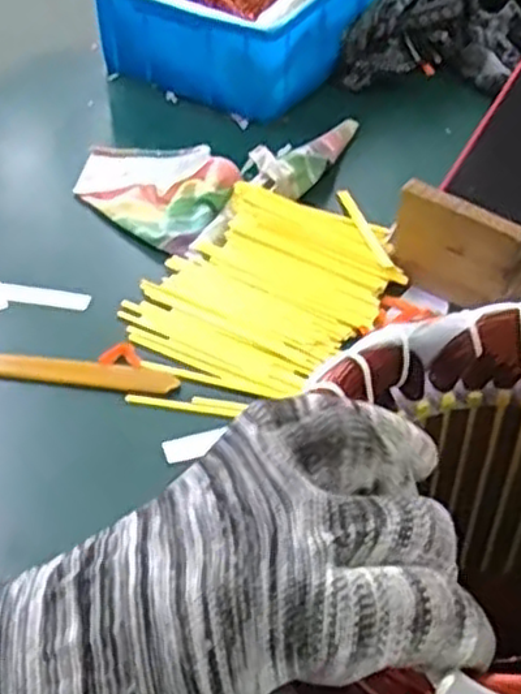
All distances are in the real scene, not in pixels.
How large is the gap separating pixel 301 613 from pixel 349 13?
661 millimetres

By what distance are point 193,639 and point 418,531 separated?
0.056 meters

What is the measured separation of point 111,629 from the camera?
0.625 ft

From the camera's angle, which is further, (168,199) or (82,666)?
(168,199)

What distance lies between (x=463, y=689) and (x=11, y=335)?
1.329 feet

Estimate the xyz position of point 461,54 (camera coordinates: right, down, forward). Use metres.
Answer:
(0.173, -0.253, 0.755)

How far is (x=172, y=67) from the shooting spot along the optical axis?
721mm

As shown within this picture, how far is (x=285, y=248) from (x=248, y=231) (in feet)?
0.096

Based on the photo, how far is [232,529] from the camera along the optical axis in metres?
0.197

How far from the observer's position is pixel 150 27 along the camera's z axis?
2.335ft

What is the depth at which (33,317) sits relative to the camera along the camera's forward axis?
541 millimetres

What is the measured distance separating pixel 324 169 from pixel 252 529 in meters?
0.471

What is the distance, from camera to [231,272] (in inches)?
22.15

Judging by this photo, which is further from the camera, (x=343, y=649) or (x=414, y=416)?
(x=414, y=416)

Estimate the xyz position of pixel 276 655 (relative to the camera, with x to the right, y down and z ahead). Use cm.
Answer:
(0.3, 6.5, 18.1)

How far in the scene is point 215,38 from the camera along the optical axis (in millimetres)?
684

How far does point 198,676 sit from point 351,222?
0.450 metres

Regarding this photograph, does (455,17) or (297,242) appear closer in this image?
(297,242)

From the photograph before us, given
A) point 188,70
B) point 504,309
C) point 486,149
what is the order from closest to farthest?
point 504,309 < point 486,149 < point 188,70

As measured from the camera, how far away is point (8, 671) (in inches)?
7.65

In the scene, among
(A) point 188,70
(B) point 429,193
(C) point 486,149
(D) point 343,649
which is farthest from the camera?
(A) point 188,70

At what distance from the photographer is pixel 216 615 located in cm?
18.3

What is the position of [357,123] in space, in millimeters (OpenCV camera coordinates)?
(78, -182, 703)
